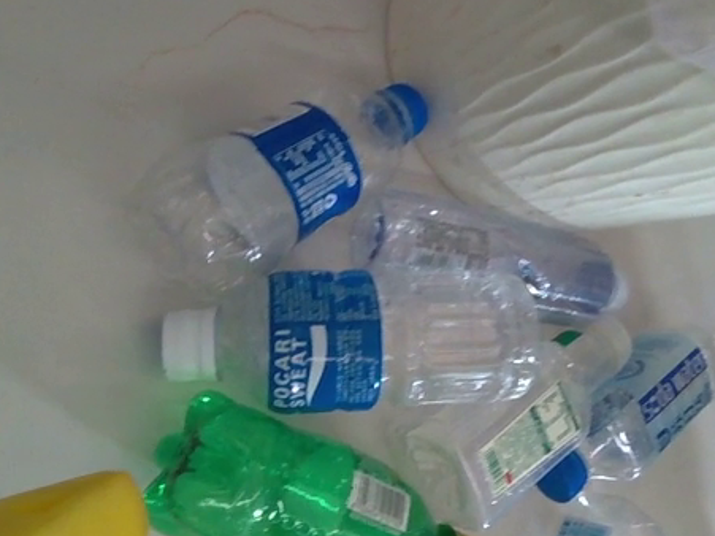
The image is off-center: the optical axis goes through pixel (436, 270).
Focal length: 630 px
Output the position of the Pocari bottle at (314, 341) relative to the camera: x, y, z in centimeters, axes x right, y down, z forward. (-4.9, 2.9, 25.0)
